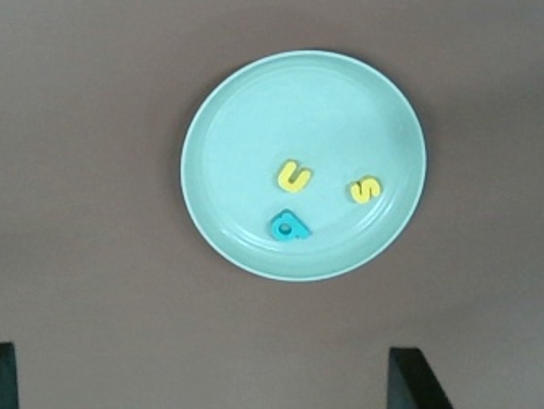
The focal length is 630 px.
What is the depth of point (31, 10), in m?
0.487
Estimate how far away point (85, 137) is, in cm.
52.0
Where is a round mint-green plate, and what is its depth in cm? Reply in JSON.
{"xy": [320, 111], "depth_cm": 51.5}
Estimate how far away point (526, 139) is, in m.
0.530
